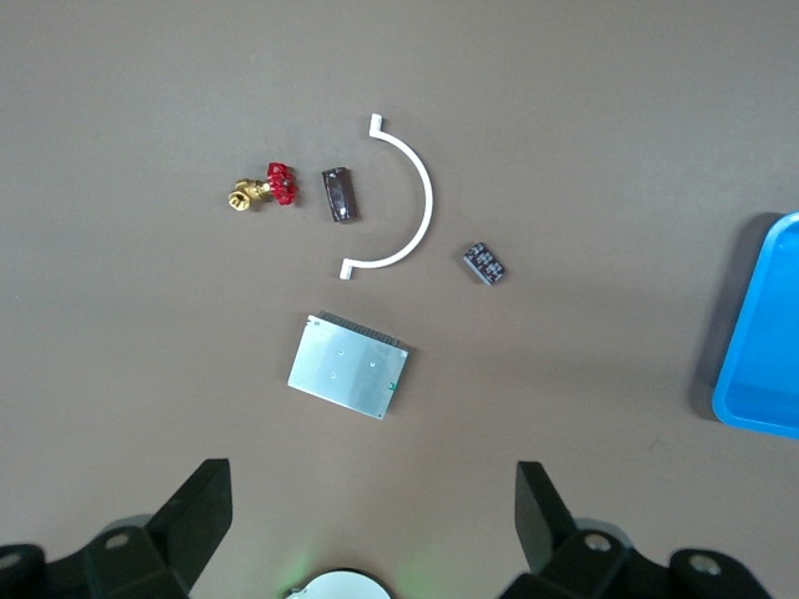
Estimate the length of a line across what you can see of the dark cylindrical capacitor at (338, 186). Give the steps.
Real size ~ 6.1 cm
Edge pixels: (334, 169), (346, 220)
Apparent size = sqrt((346 - 334)**2 + (220 - 169)**2) = 52 px
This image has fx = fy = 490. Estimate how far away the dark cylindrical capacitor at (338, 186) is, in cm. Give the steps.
Depth = focal length * real size / apparent size = 490 * 6.1 / 52 = 57.5 cm
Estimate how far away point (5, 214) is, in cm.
64.2
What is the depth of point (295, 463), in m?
0.682
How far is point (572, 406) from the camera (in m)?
0.633
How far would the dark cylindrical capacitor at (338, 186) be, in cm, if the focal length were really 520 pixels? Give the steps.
Depth = focal length * real size / apparent size = 520 * 6.1 / 52 = 61.0 cm
